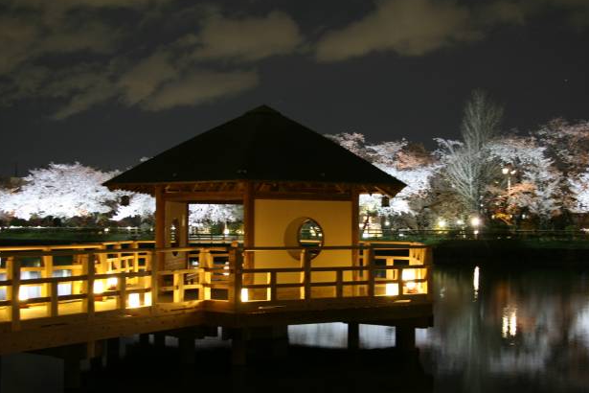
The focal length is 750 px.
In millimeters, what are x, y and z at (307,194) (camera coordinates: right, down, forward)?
(257, -44, 14322)

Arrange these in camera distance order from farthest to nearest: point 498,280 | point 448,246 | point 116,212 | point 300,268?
point 116,212, point 448,246, point 498,280, point 300,268

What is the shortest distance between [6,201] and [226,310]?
5441 centimetres

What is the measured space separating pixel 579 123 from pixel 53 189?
39.2 m

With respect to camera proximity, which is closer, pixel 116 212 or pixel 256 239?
pixel 256 239

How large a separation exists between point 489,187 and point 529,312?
1014 inches

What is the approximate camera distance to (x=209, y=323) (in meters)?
12.9

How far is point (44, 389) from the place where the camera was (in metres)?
12.7

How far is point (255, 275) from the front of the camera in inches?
544

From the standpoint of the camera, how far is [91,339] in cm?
1134

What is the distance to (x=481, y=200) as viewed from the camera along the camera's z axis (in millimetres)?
45317

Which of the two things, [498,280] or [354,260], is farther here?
[498,280]

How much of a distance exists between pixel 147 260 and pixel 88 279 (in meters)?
4.38

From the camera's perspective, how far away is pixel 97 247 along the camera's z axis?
16480 millimetres

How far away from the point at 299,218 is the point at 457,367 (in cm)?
415

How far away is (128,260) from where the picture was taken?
17.0 m

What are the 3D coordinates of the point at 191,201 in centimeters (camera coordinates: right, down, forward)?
(-208, 11, 1540)

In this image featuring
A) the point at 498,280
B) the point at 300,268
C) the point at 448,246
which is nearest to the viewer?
the point at 300,268

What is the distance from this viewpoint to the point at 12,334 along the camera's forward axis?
34.0 feet

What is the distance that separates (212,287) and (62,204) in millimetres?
47720

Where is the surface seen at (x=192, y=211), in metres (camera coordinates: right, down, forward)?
(-6.71, 0.98, 50.00)

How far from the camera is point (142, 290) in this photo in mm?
12211

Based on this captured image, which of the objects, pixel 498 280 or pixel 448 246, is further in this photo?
pixel 448 246
